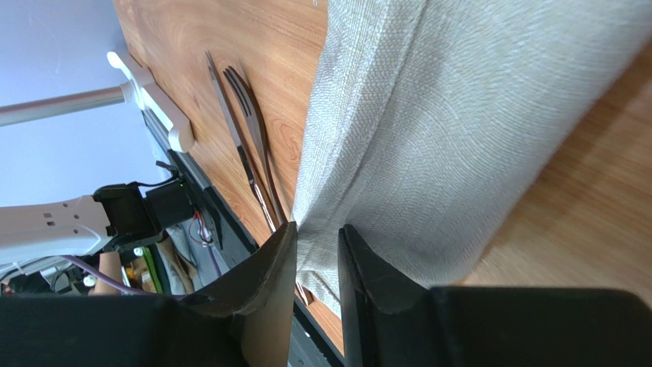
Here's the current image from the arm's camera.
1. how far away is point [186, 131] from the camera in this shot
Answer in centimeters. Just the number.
41.3
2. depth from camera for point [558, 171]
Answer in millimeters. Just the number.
95
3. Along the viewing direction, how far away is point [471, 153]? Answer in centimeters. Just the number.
10.7
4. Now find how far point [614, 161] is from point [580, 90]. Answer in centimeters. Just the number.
1.9
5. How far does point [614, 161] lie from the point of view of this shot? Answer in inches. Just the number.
3.3
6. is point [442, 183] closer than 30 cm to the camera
yes
